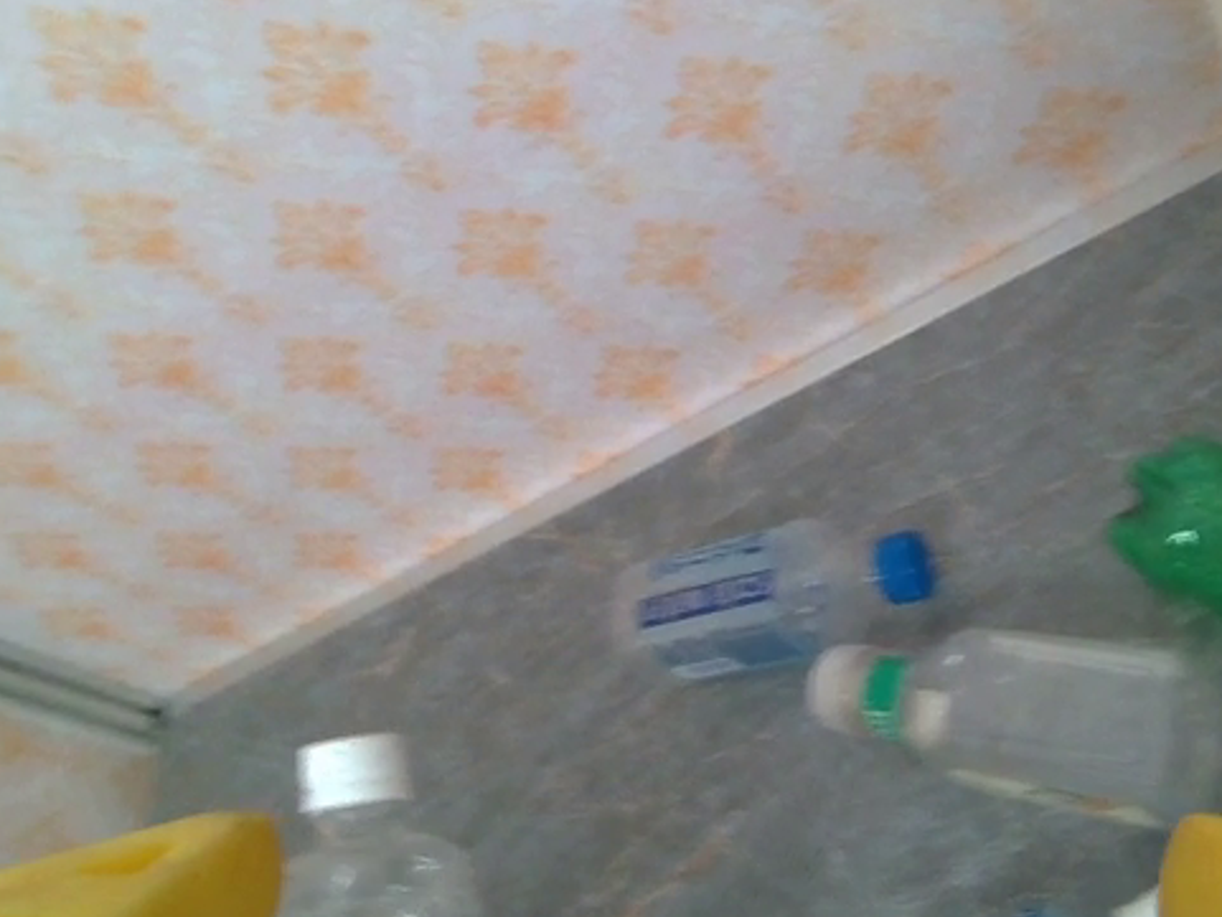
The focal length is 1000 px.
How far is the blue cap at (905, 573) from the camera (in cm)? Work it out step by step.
Real size ≈ 3.2 cm
Edge pixels: (905, 532), (905, 603)
Size in the image = 603 - 532 = 71 px
Depth = focal length * real size / size in the image = 1000 * 3.2 / 71 = 45.1 cm
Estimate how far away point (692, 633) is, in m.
0.477
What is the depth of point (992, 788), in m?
0.391
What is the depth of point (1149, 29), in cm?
48.6
